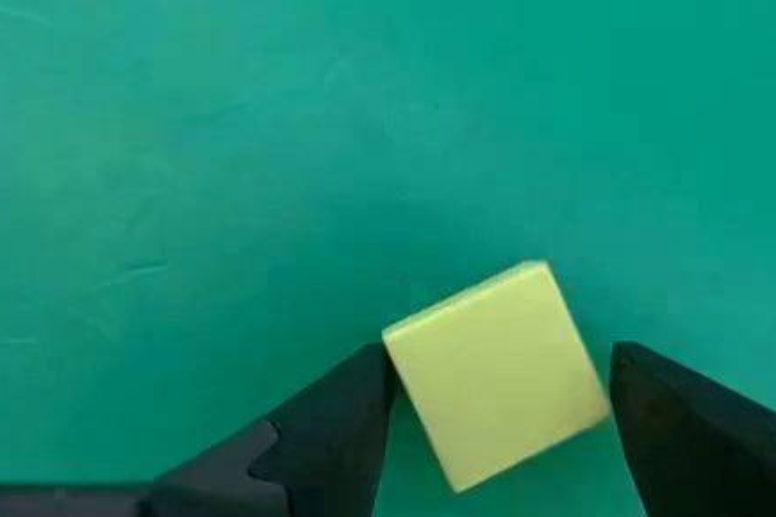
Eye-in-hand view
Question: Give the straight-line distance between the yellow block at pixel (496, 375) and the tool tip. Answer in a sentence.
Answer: Measured at the fingertips, my distance to the yellow block at pixel (496, 375) is 1.4 centimetres.

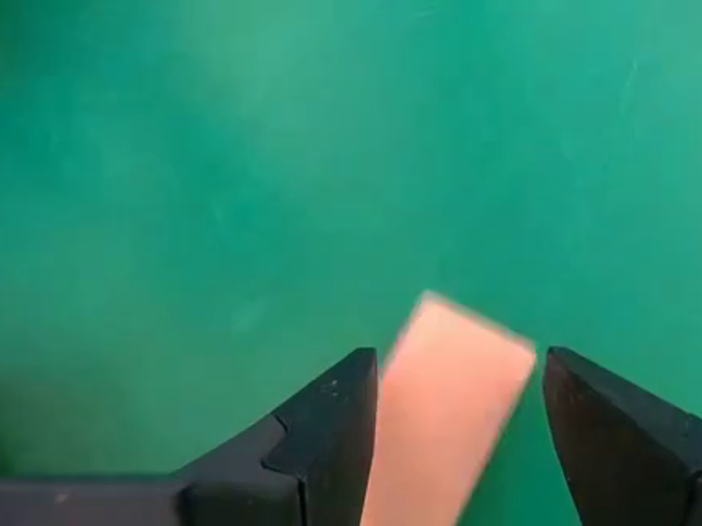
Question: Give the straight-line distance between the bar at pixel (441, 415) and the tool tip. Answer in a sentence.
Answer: Measured at the fingertips, my distance to the bar at pixel (441, 415) is 0.9 centimetres.

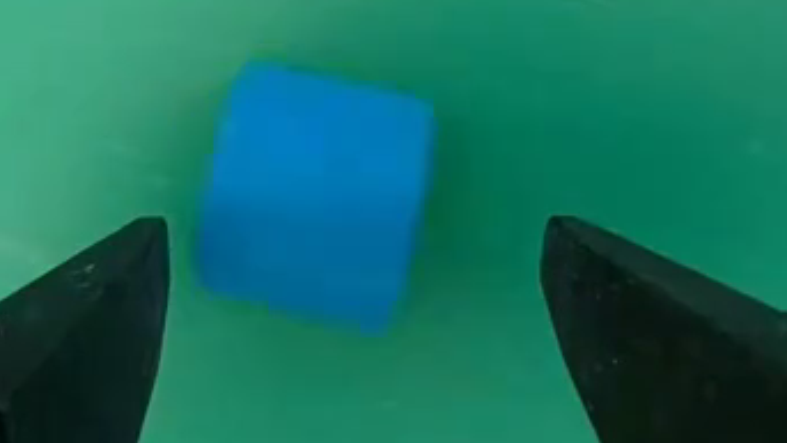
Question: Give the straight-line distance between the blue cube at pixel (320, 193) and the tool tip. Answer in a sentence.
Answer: Measured at the fingertips, my distance to the blue cube at pixel (320, 193) is 1.2 centimetres.

